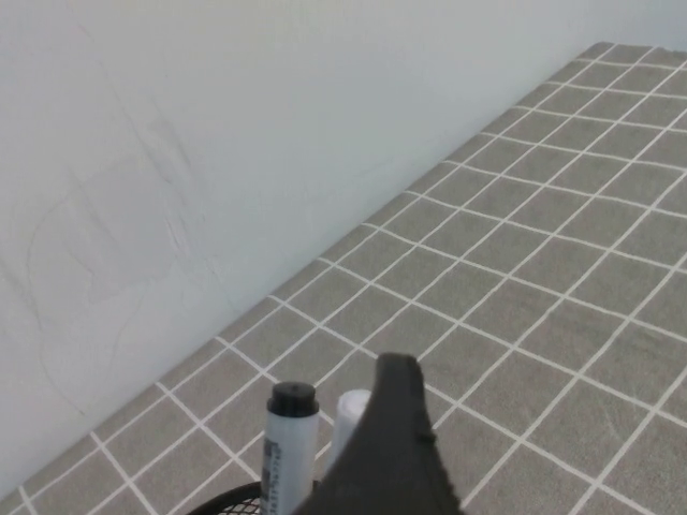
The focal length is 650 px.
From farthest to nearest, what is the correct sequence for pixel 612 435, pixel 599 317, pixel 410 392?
pixel 599 317
pixel 612 435
pixel 410 392

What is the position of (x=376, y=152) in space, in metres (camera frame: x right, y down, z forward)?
(0.030, -0.085, 0.488)

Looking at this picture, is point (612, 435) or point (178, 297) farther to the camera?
point (178, 297)

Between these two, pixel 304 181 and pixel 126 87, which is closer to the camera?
pixel 126 87

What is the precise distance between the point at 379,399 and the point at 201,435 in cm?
30.2

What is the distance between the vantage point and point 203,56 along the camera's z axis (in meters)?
0.377

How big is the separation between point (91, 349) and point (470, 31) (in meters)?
0.362

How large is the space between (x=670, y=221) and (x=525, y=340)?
0.127 m

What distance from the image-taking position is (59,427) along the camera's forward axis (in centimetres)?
39.4

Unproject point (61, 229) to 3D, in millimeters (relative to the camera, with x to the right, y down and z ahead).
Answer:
(-151, -20, 360)

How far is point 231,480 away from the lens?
0.342 meters

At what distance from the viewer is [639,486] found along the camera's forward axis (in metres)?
0.275

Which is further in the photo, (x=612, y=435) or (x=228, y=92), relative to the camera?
(x=228, y=92)

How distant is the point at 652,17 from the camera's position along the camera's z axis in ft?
2.011

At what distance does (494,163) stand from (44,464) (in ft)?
1.231

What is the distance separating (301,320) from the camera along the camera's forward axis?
0.427m

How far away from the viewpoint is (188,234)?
410mm

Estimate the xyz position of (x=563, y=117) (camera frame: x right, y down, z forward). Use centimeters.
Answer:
(18.3, -12.0, 53.0)

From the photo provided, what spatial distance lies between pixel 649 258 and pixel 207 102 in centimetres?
27.4

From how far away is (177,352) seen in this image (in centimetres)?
42.9

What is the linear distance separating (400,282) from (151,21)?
214 mm

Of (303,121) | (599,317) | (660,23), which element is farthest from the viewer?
(660,23)

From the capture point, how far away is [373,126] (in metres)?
0.478
